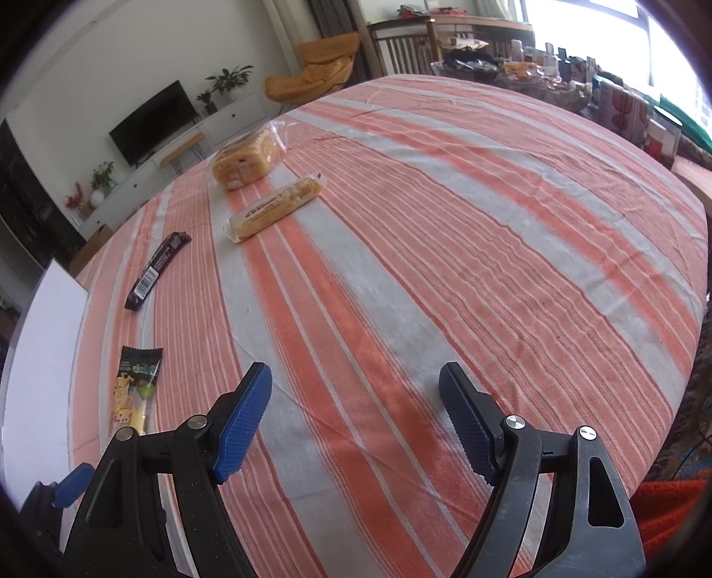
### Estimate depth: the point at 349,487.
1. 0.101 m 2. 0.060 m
1

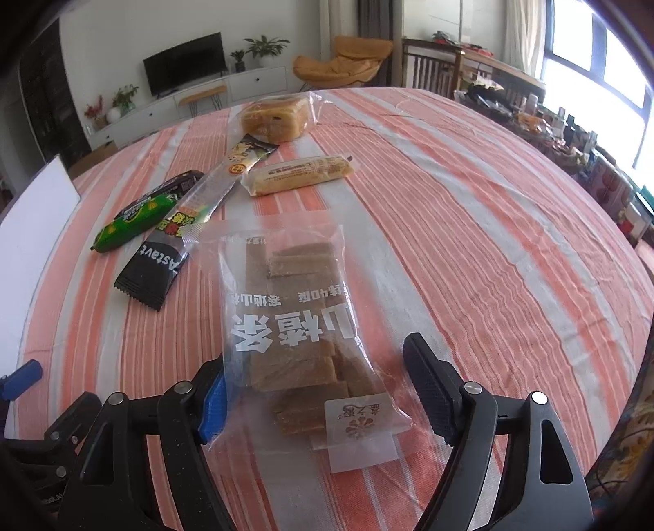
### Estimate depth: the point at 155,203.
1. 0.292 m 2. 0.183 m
2

